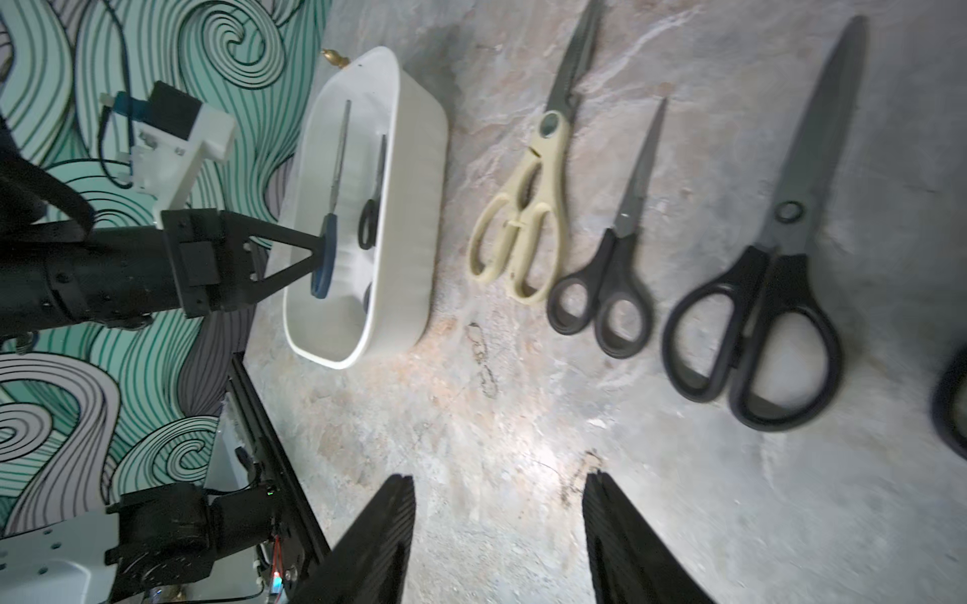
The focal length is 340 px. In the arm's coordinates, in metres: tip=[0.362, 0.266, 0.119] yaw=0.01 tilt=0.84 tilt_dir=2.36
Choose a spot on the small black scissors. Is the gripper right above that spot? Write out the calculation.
Small black scissors: pixel (609, 284)
Where the gripper would land: (626, 415)
Error right in the image ≈ -0.006 m
Error up in the image ≈ 0.069 m
Image right, in the arm's axes = (cos(yaw), sin(yaw)) = (cos(0.01), sin(0.01)) = (1.000, 0.010)
Image up, in the arm's axes = (-sin(yaw), cos(yaw)) = (-0.010, 1.000)
Move = error right * image right + error up * image up = -0.006 * (1.000, 0.010) + 0.069 * (-0.010, 1.000) = (-0.007, 0.069) m
Target = tip + move = (0.362, 0.266) + (-0.007, 0.069) = (0.355, 0.335) m
Length of the move = sqrt((-0.007)^2 + 0.069^2) = 0.069 m
Lined up (within 0.02 m)? 0.069 >= 0.02, so no
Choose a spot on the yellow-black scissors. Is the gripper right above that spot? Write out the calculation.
Yellow-black scissors: pixel (515, 244)
Where the gripper would land: (626, 415)
Error right in the image ≈ -0.076 m
Error up in the image ≈ 0.103 m
Image right, in the arm's axes = (cos(yaw), sin(yaw)) = (cos(0.01), sin(0.01)) = (1.000, 0.010)
Image up, in the arm's axes = (-sin(yaw), cos(yaw)) = (-0.010, 1.000)
Move = error right * image right + error up * image up = -0.076 * (1.000, 0.010) + 0.103 * (-0.010, 1.000) = (-0.077, 0.102) m
Target = tip + move = (0.362, 0.266) + (-0.077, 0.102) = (0.285, 0.368) m
Length of the move = sqrt((-0.077)^2 + 0.102^2) = 0.128 m
Lined up (within 0.02 m)? 0.128 >= 0.02, so no
